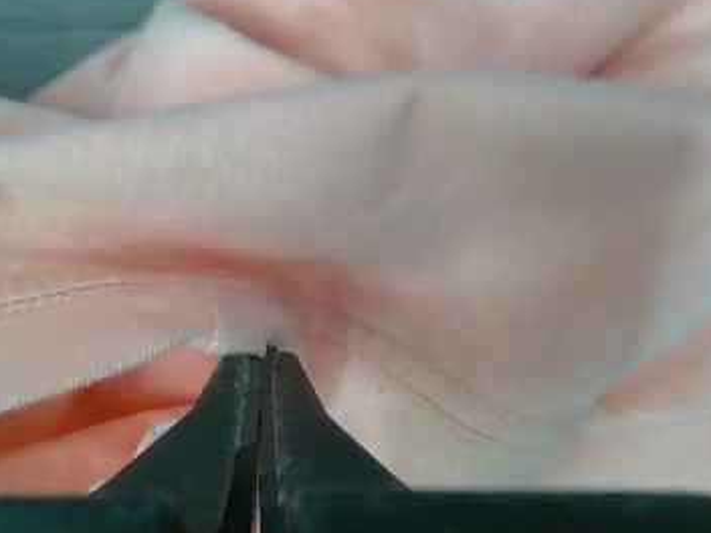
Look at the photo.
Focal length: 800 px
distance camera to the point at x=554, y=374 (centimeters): 17.4
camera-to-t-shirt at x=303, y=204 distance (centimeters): 15.5
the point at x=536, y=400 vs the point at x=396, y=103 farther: point at x=536, y=400
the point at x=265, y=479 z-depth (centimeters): 8.7
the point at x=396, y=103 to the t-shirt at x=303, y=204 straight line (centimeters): 2.6
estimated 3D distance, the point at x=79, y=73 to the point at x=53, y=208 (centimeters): 18.3
